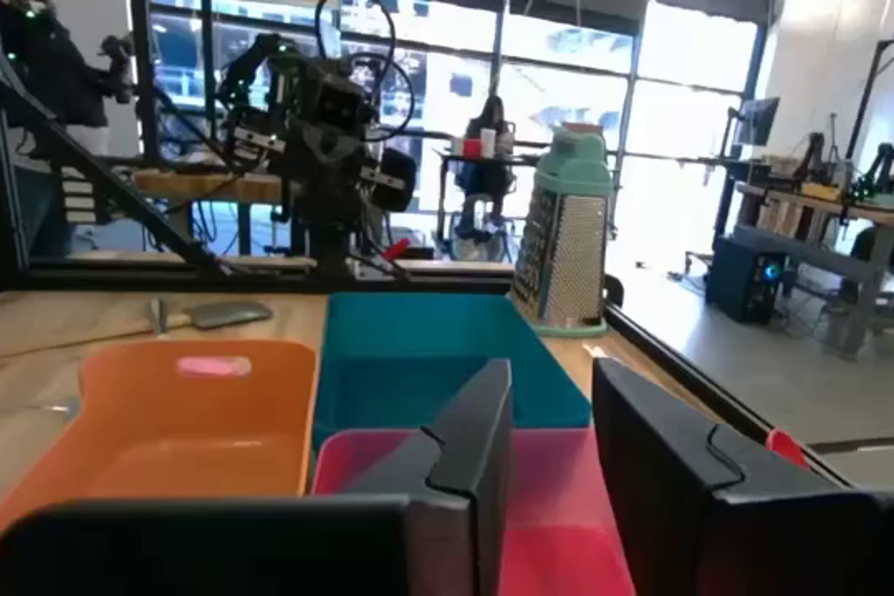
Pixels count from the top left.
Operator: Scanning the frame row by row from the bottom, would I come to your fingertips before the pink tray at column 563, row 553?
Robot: no
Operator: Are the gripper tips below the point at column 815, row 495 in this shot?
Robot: no
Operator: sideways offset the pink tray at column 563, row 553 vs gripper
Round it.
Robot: right: 2cm
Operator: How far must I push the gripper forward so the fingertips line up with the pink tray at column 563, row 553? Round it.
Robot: ~16cm
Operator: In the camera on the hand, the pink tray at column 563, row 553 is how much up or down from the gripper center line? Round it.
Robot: down: 21cm
